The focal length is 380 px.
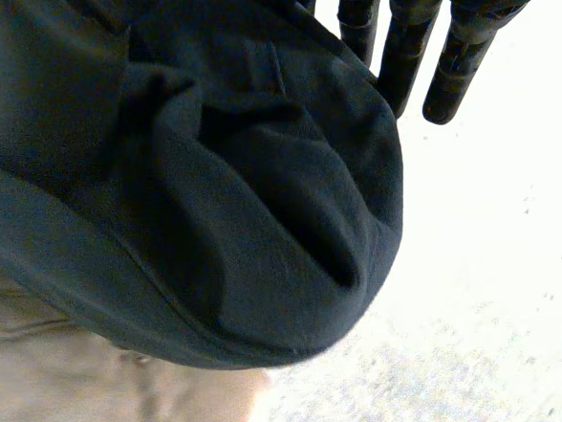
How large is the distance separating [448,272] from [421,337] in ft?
0.380

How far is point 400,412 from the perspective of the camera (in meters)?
0.622

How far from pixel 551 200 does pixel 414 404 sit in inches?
15.98

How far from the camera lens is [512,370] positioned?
62.7 cm

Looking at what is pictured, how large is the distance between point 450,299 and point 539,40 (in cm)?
44.5

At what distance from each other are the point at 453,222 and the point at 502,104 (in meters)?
0.207

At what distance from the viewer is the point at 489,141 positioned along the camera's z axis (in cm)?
60.6

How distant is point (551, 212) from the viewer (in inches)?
24.24

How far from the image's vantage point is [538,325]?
0.625 metres

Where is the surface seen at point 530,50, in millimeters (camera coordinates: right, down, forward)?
(407, -261, 601)

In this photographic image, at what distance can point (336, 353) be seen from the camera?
61.1 centimetres

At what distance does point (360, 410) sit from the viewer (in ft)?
2.029

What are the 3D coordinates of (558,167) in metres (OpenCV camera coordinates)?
(0.459, -0.071, 0.613)

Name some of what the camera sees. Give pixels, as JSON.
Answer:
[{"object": "dark cloth", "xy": [220, 190]}]

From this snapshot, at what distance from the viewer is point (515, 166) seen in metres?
0.610
